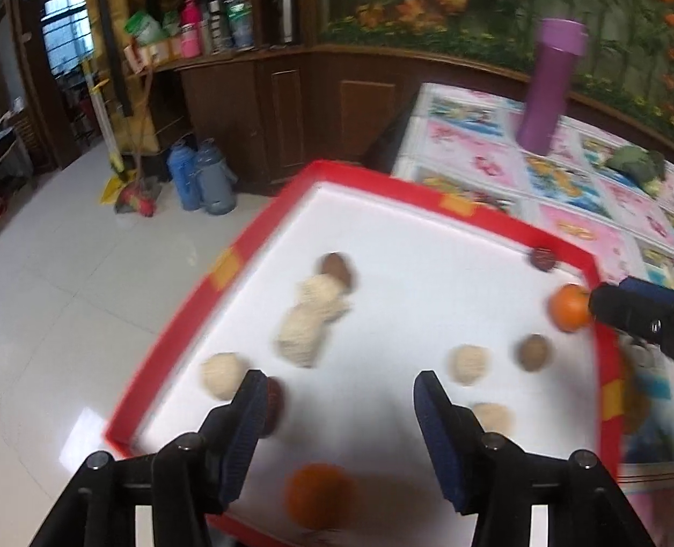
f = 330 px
The estimated depth of the red-rimmed tray located at (495, 218) from the camera is 9.6 inches.
The distance between the lens and the spot at (376, 30) is 41.9 inches.
The distance of the red-rimmed tray located at (495, 218) from the spot at (438, 203) is about 1.9 inches.
The estimated depth of the spot at (552, 186) from the camera is 13.5 inches.
